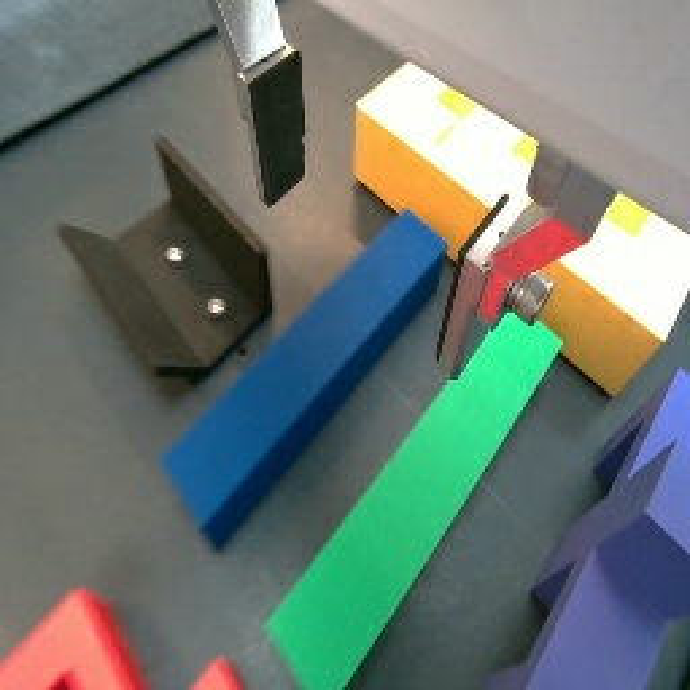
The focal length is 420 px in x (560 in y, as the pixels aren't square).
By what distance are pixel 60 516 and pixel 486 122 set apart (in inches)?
13.36

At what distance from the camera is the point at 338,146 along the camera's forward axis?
378 mm

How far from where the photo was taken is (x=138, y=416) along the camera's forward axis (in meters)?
0.262

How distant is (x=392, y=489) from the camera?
0.209m

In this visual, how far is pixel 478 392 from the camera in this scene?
23.3 centimetres

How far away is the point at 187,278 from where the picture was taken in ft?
0.986

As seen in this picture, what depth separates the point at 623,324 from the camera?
24.1 centimetres

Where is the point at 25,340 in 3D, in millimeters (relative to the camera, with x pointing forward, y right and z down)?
(284, -212, -2)

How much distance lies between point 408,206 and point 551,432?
0.158 meters

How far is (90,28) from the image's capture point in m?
0.392

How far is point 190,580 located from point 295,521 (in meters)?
0.060

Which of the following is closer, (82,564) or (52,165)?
(82,564)

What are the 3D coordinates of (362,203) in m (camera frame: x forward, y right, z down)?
(0.347, 0.021, -0.087)

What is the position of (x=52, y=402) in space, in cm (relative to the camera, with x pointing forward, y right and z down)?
(26.5, -18.1, 2.8)

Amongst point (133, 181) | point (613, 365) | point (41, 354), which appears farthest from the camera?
point (133, 181)

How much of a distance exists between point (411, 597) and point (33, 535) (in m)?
0.208

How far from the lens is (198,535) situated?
0.763 feet

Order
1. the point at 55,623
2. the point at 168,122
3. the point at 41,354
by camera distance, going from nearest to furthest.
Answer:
the point at 55,623 → the point at 41,354 → the point at 168,122

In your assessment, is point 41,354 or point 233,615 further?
point 41,354

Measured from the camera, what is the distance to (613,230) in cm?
26.3

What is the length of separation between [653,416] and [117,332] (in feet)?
1.038

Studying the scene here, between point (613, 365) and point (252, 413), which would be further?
point (613, 365)

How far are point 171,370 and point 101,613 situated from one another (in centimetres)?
9.8
